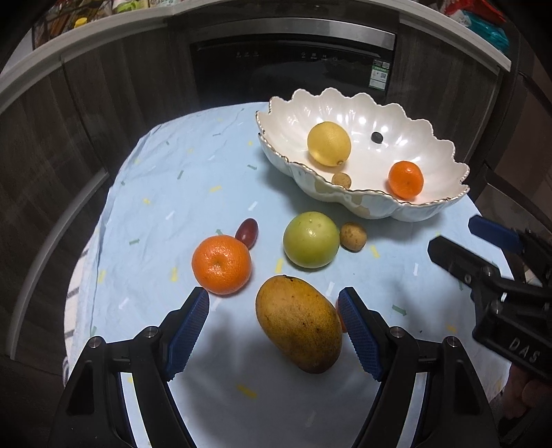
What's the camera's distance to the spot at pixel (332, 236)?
161mm
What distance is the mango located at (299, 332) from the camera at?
122mm
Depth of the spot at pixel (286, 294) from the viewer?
134mm
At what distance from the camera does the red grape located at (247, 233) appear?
190mm
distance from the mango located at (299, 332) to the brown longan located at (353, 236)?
100mm
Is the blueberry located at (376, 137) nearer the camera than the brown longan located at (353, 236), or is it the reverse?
the brown longan
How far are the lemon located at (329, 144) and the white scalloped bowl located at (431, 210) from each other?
133mm
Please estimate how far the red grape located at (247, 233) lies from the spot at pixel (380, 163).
217mm
